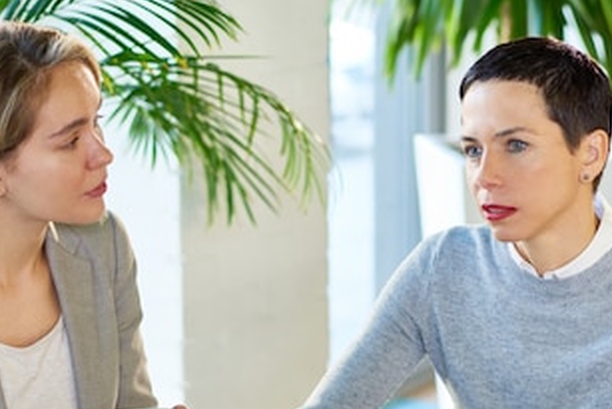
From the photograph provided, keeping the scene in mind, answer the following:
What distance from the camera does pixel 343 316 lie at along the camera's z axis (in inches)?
206

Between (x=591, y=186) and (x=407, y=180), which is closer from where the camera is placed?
(x=591, y=186)

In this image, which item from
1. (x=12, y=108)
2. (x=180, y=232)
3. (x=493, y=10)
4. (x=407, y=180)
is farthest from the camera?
(x=407, y=180)

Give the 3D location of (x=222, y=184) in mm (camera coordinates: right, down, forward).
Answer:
(-174, -41, 3458)

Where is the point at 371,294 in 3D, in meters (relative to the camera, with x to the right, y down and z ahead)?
(0.21, 0.28, 5.23)

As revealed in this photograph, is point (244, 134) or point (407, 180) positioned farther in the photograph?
point (407, 180)

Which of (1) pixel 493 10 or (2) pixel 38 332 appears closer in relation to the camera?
(2) pixel 38 332

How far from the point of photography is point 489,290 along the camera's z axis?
223 centimetres

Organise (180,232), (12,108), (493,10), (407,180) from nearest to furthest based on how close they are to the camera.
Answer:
(12,108) < (180,232) < (493,10) < (407,180)

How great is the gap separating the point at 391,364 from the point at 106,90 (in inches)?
31.9

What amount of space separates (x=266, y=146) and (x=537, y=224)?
148cm

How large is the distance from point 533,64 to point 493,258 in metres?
0.28

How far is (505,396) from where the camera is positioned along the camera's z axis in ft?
7.24

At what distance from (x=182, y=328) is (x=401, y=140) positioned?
6.28 feet

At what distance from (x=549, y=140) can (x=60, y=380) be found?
2.38 feet

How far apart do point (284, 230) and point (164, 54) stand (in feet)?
1.87

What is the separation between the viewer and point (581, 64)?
2160 millimetres

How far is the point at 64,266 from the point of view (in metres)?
2.26

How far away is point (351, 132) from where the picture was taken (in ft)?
16.7

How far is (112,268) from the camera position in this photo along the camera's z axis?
7.67 feet

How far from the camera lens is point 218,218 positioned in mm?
3492

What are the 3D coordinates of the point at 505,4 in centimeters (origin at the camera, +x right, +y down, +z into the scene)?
(52, -52, 428)

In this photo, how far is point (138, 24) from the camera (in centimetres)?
263
